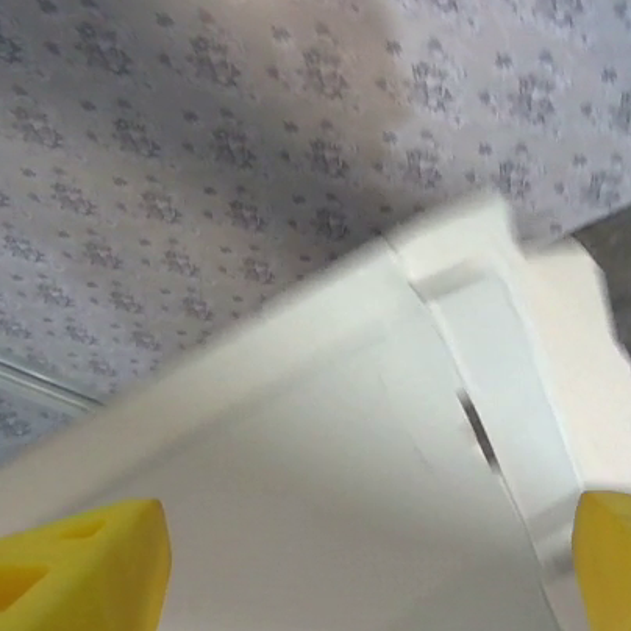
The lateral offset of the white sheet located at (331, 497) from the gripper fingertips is 12 mm to the left.
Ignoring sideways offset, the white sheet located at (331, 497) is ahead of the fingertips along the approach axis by 96 mm.
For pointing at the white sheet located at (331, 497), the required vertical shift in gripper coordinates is down.
